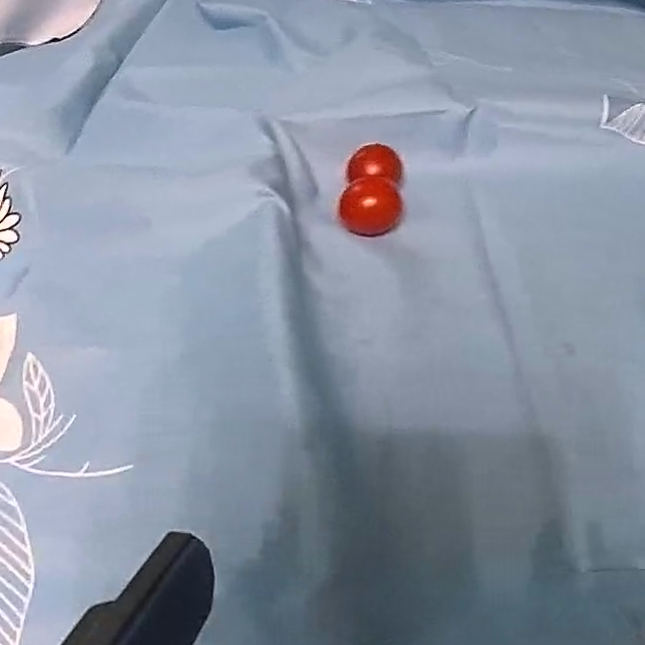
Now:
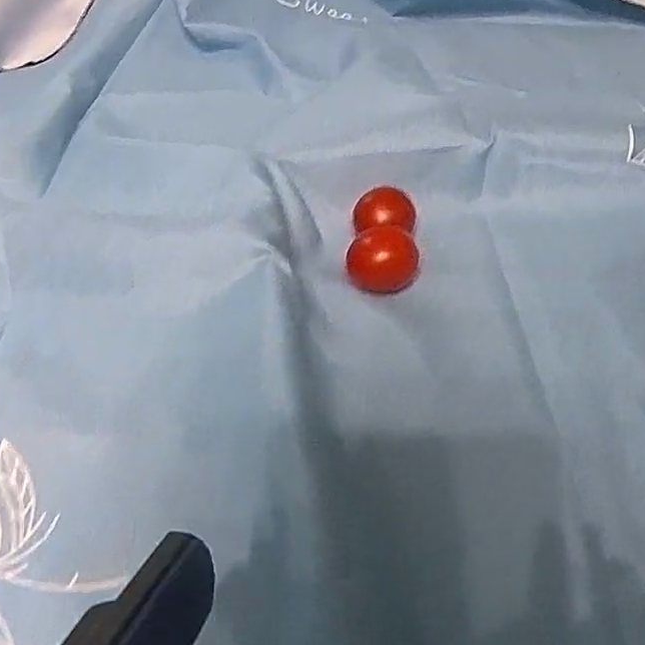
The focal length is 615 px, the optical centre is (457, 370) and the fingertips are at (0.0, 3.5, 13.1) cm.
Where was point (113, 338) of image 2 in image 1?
[130, 270]
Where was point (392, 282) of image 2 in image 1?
[378, 226]
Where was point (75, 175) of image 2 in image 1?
[98, 136]
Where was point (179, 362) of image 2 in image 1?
[187, 288]
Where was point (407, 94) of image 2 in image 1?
[400, 66]
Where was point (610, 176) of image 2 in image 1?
[585, 141]
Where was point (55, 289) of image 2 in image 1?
[78, 230]
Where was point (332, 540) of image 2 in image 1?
[312, 434]
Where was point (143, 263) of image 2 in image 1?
[157, 207]
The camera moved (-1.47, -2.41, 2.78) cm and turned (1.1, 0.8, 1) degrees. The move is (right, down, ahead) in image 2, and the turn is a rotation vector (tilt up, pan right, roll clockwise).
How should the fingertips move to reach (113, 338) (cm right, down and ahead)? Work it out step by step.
In image 1: (130, 270)
Lens distortion: too large to triangulate
Depth ≈ 21.0 cm
Right of the camera ≈ -13.3 cm
Down from the camera ≈ -1.3 cm
Offset = (right, down, depth) − fingertips = (-13.3, -1.3, 21.0) − (0.0, 3.5, 13.1) = (-13.3, -4.8, 7.9) cm
Between the fingers? no
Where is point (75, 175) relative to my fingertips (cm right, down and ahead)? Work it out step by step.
In image 1: (98, 136)
Lens distortion: too large to triangulate
Depth ≈ 25.9 cm
Right of the camera ≈ -19.6 cm
Down from the camera ≈ -10.0 cm
Offset = (right, down, depth) − fingertips = (-19.6, -10.0, 25.9) − (0.0, 3.5, 13.1) = (-19.6, -13.5, 12.8) cm
Between the fingers? no
